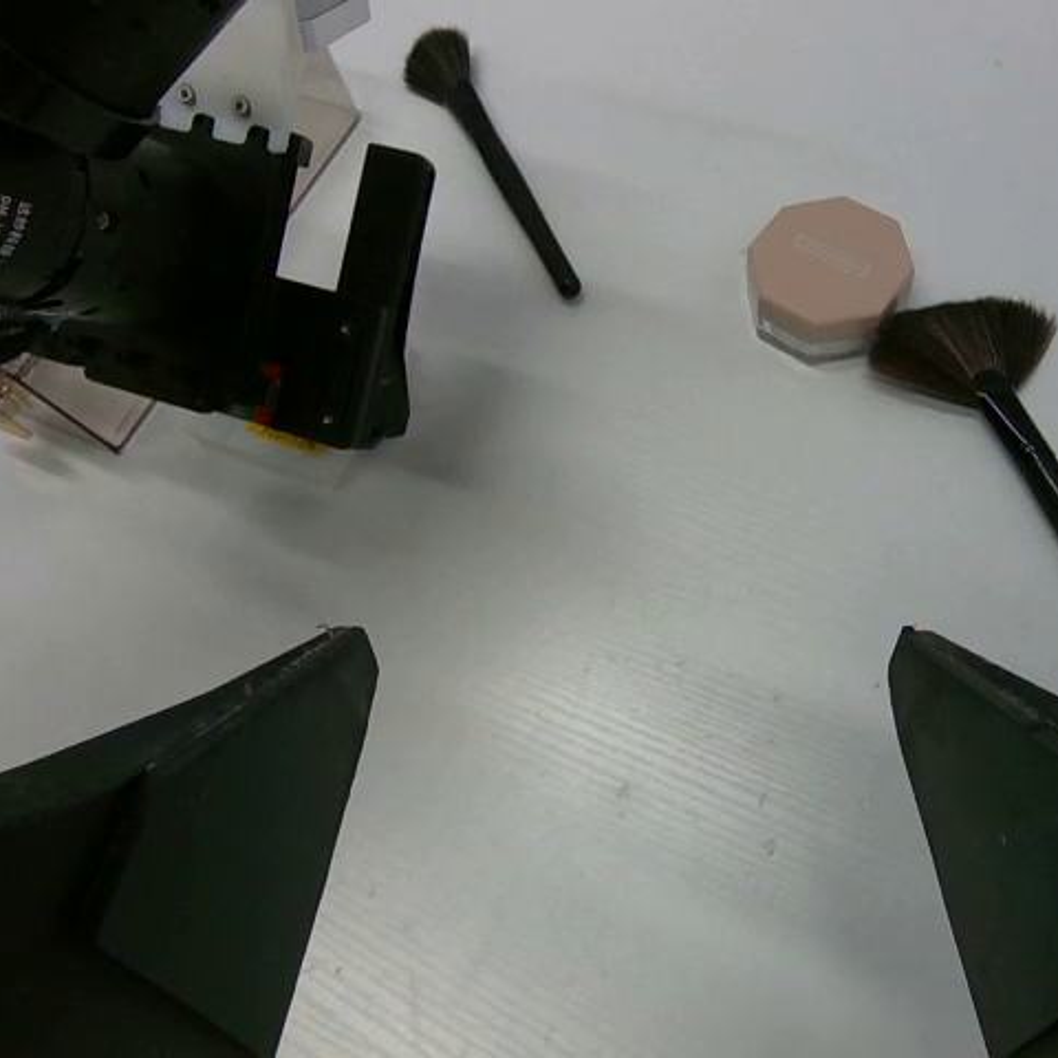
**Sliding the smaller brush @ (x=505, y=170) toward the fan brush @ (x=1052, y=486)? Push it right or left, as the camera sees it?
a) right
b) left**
a) right

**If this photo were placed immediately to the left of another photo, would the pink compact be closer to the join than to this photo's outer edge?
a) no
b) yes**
b) yes

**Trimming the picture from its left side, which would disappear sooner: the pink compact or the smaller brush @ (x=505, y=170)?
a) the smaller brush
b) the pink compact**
a) the smaller brush

